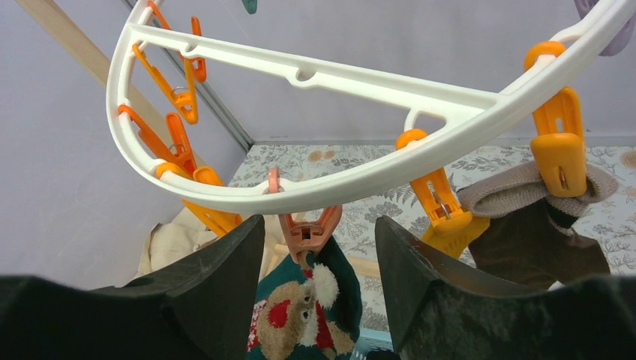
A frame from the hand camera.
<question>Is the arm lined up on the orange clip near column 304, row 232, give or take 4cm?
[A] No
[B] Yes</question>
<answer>B</answer>
